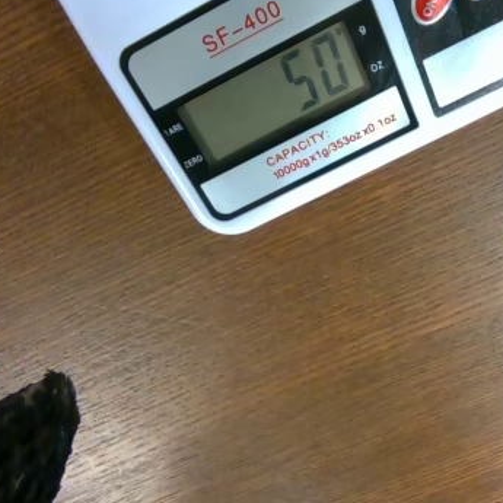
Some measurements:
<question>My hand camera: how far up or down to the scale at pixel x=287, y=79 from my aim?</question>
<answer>up: 55 millimeters</answer>
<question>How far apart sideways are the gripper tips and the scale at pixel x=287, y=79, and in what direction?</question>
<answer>left: 5 millimeters</answer>
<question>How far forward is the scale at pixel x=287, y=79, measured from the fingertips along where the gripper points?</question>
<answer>approx. 69 millimeters</answer>
